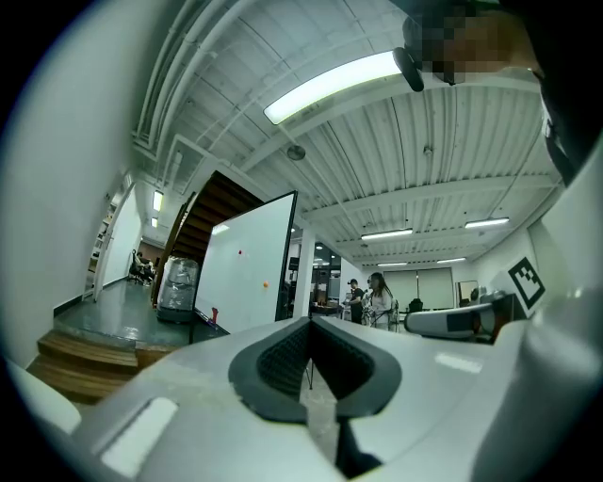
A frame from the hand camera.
Prompt: distance camera the whiteboard near (248, 264)
A: 9.5 ft B: 6.3 ft C: 4.1 ft D: 2.7 ft
Response: D: 2.7 ft

Prompt: Given pixel (343, 154) and pixel (317, 212), return the one closer to the camera.
A: pixel (343, 154) B: pixel (317, 212)
Response: A: pixel (343, 154)

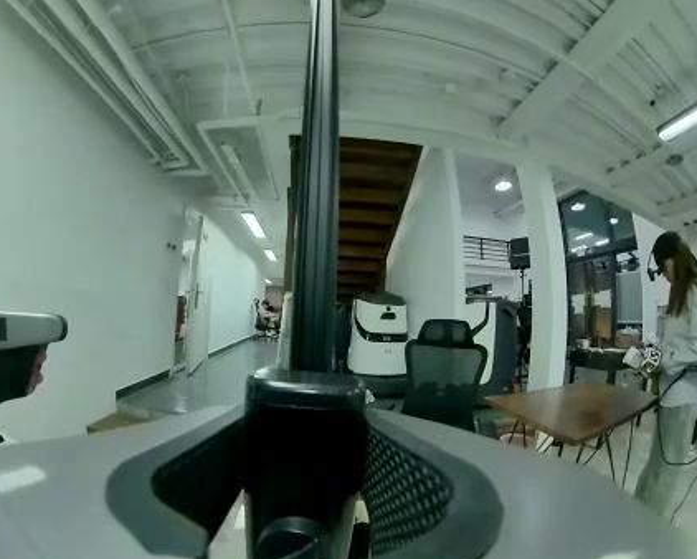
Prompt: distance camera pixel (532, 232)
A: 33.0 ft B: 19.5 ft C: 11.5 ft D: 6.8 ft
Response: D: 6.8 ft

Prompt: Given pixel (370, 209) and pixel (438, 179), return the one closer to the camera.
A: pixel (370, 209) B: pixel (438, 179)
Response: B: pixel (438, 179)

